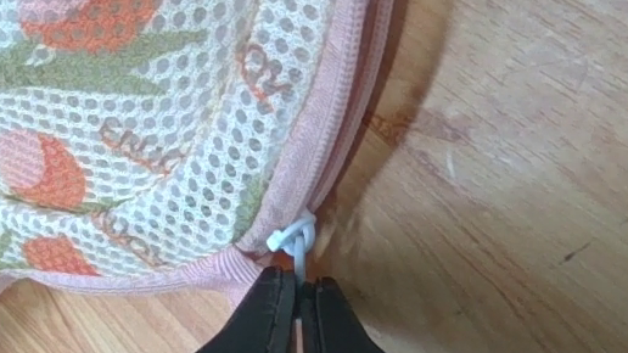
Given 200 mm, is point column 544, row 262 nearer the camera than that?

Yes.

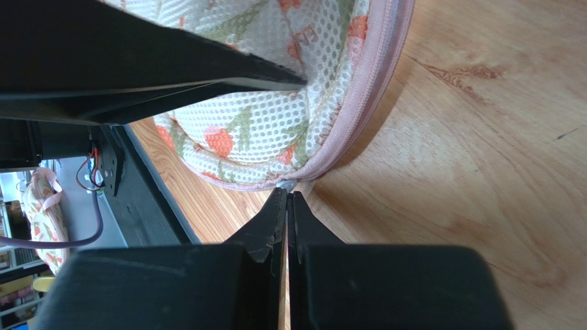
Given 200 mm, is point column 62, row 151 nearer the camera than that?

No.

